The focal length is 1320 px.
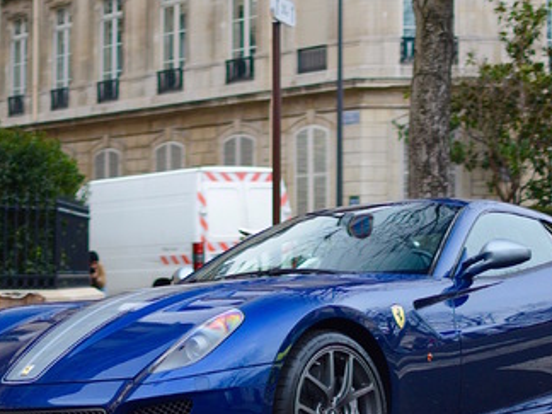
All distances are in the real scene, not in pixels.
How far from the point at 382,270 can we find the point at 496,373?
2.36 ft

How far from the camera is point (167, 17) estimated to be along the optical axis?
36.1 metres

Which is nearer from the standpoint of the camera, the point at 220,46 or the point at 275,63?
the point at 275,63

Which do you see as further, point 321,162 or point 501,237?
point 321,162

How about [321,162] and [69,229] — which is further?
[321,162]

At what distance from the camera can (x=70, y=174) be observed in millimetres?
22419

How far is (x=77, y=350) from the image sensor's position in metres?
5.45

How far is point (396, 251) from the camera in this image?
6.47 meters

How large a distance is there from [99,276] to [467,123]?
9176 mm

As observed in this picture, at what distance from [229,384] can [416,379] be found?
3.62 feet

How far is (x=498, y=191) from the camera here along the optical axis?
1145 inches

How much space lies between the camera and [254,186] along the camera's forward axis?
23791 millimetres

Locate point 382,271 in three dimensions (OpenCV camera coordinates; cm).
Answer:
(50, 31, 629)

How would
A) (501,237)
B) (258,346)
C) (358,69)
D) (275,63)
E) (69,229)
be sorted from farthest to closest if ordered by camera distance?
(358,69) > (69,229) > (275,63) > (501,237) > (258,346)

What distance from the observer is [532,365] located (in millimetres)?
6504

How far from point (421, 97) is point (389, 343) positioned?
6825 mm

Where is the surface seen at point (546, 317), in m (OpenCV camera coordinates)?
(1.33, 0.55, 6.63)

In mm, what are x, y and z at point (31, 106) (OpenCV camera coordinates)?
(-7422, -3053, 39782)

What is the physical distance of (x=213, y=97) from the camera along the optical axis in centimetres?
3387

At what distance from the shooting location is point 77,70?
38.6 m

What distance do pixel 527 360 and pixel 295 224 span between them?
1.42 m

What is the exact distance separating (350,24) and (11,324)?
25284mm

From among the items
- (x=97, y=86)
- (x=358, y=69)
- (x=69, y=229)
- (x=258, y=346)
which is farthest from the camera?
(x=97, y=86)
